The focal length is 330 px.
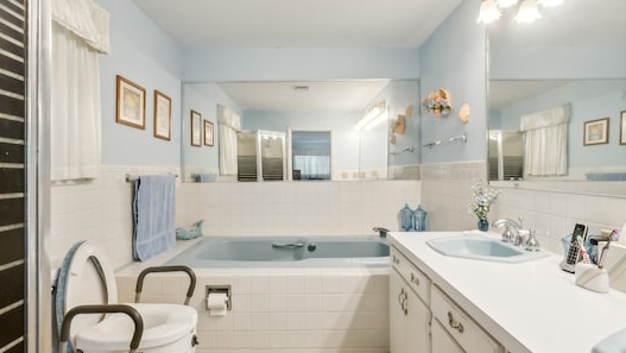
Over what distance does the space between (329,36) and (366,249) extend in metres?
1.95

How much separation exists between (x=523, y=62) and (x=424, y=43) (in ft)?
4.92

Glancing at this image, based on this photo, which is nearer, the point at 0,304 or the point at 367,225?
the point at 0,304

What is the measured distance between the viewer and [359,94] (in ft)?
10.9

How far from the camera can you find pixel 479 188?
208 cm

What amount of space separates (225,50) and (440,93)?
2001 mm

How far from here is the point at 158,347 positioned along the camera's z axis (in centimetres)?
132

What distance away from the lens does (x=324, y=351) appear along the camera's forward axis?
207 centimetres

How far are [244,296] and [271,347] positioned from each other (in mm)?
372

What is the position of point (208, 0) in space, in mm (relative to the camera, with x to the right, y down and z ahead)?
(-738, -1236, 2364)

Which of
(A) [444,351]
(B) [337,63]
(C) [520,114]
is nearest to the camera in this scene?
(A) [444,351]

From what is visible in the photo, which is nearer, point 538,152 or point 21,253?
point 21,253

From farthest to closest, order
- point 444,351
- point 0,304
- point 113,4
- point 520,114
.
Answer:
point 113,4 > point 520,114 > point 444,351 > point 0,304

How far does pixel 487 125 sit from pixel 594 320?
1480mm

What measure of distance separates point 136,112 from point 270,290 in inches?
60.6

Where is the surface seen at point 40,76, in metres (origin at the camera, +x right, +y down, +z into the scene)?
(-0.59, -0.22, 0.72)

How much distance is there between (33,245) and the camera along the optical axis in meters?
0.70

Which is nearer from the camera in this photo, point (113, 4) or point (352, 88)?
point (113, 4)

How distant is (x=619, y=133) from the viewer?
119 centimetres

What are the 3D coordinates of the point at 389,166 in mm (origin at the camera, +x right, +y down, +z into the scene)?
(759, -91, 3320)

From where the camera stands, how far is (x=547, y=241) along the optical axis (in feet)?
4.99

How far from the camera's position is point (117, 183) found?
6.94ft

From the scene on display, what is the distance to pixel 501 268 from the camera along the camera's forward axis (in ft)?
4.06
